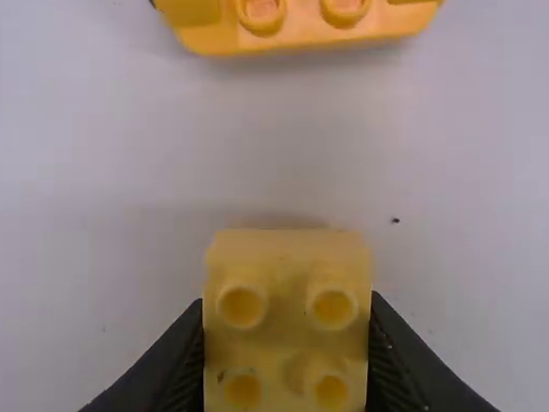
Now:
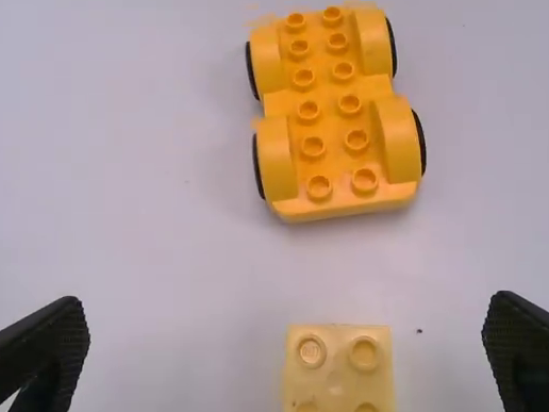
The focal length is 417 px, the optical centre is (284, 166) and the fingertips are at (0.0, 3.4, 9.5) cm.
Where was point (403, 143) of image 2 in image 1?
out of view
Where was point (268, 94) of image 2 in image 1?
out of view
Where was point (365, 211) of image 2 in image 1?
[342, 48]
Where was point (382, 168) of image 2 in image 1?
out of view
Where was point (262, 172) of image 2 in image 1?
out of view
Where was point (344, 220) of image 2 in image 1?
[304, 59]
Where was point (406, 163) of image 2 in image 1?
out of view
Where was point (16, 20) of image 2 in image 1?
out of view
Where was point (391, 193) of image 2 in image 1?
[391, 21]
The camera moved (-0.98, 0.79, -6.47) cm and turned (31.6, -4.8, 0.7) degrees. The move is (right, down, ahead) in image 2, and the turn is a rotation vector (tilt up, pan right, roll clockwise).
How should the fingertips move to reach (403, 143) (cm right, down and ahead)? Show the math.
In image 1: out of view, so can't triangulate
Depth by eye ≈ 14.1 cm
Right of the camera = (x - centre x) * depth / focal length = (403 - 284) * 14.1 / 417 = 4.0 cm
Down from the camera = (y - centre y) * depth / focal length = (143 - 166) * 14.1 / 417 = -0.8 cm
Offset = (right, down, depth) - fingertips = (4.0, -0.8, 14.1) - (0.0, 3.4, 9.5) = (4.0, -4.2, 4.6) cm
Between the fingers? no
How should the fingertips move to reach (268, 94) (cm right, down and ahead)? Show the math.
In image 1: out of view, so can't triangulate
Depth by eye ≈ 17.2 cm
Right of the camera = (x - centre x) * depth / focal length = (268 - 284) * 17.2 / 417 = -0.7 cm
Down from the camera = (y - centre y) * depth / focal length = (94 - 166) * 17.2 / 417 = -3.0 cm
Offset = (right, down, depth) - fingertips = (-0.7, -3.0, 17.2) - (0.0, 3.4, 9.5) = (-0.7, -6.4, 7.7) cm
Between the fingers? no
